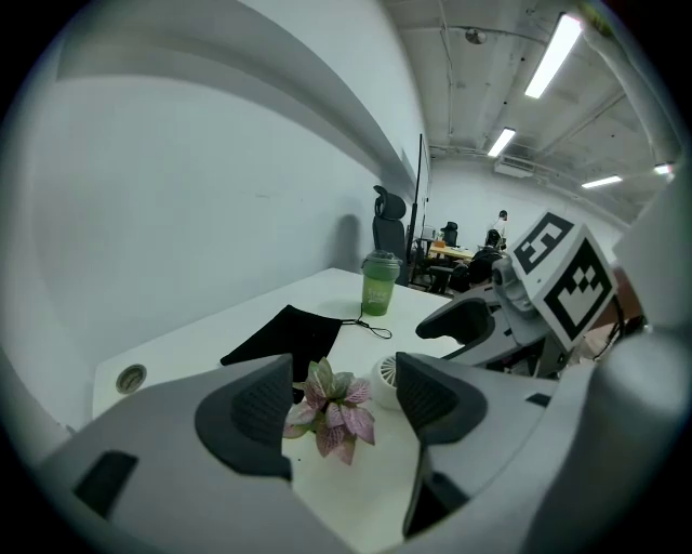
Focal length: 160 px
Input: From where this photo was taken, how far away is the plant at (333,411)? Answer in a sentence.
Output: Along the camera's viewing axis, the plant at (333,411) is 111 mm out.
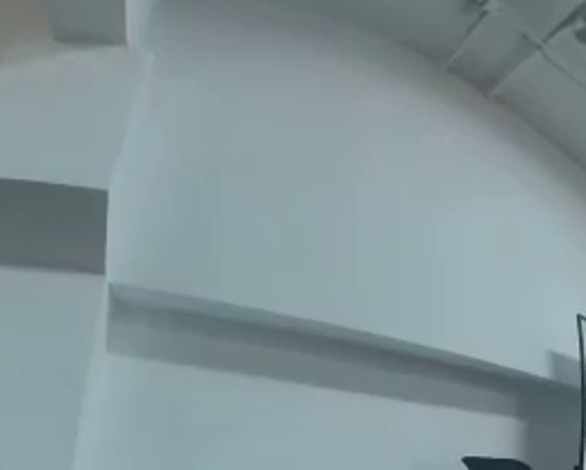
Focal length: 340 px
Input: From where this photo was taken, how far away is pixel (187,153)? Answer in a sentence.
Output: Along the camera's viewing axis, pixel (187,153) is 1011 mm out.
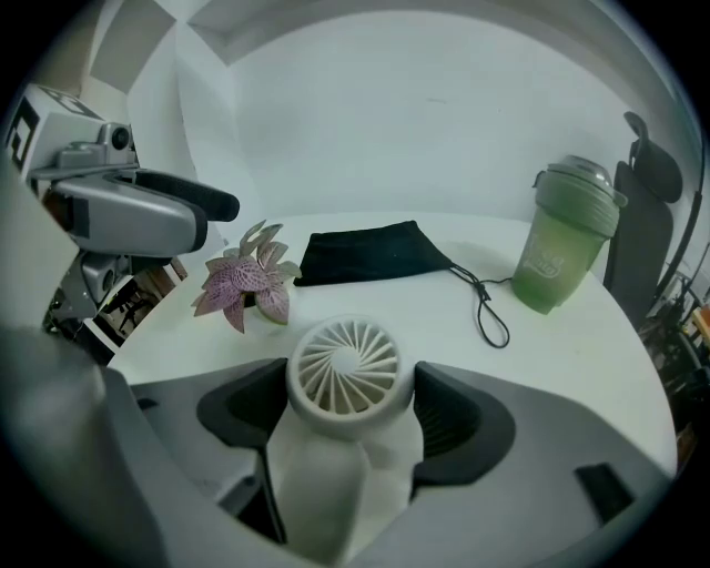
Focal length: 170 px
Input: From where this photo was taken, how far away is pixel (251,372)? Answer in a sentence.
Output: Along the camera's viewing axis, pixel (251,372) is 76 mm out.
